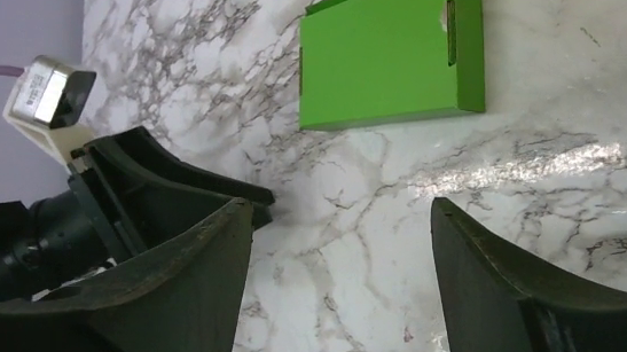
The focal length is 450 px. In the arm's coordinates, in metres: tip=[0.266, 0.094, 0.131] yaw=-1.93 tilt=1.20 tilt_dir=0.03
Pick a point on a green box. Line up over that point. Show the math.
Green box: pixel (392, 45)
Spot straight below the gripper: (506, 214)
Gap right in the image: about -0.047 m
Gap up in the image: about 0.097 m
Image right, in the arm's axes = (cos(yaw), sin(yaw)) = (cos(-1.93), sin(-1.93)) = (-0.352, -0.936)
Image up, in the arm's axes = (-sin(yaw), cos(yaw)) = (0.936, -0.352)
Move = gap right * image right + gap up * image up = -0.047 * (-0.352, -0.936) + 0.097 * (0.936, -0.352) = (0.107, 0.010) m
Target = tip + move = (0.266, 0.094) + (0.107, 0.010) = (0.373, 0.104) m
Length of the move = sqrt(0.107^2 + 0.010^2) = 0.107 m
Lined up already (within 0.02 m)? 0.107 >= 0.02, so no
